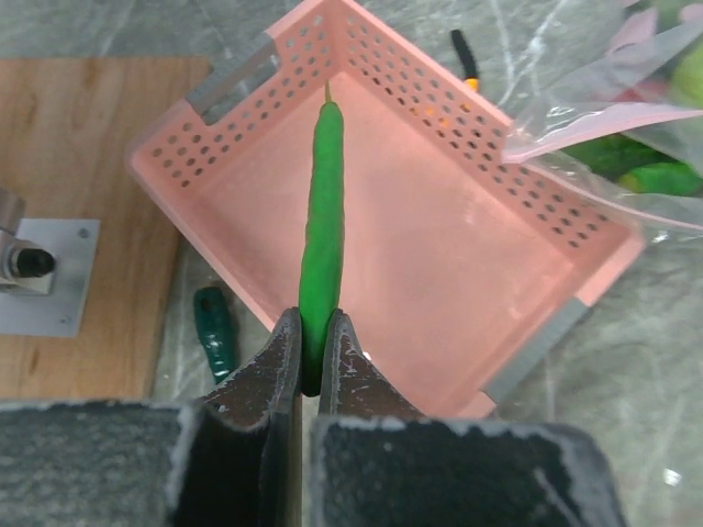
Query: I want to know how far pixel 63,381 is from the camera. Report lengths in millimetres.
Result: 360 mm
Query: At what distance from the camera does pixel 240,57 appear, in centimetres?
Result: 35 cm
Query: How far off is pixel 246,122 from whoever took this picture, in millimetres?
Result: 394 mm
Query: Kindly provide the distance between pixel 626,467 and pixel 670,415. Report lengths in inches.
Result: 2 in
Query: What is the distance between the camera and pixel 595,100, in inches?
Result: 8 in
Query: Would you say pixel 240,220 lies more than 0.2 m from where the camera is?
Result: Yes
